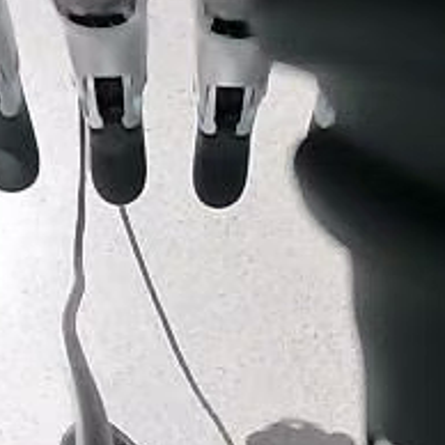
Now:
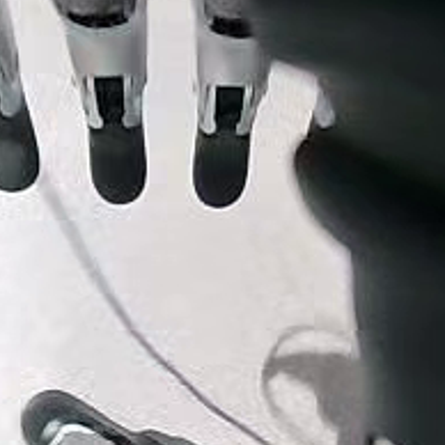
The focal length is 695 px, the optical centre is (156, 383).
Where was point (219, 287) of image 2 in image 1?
[261, 348]
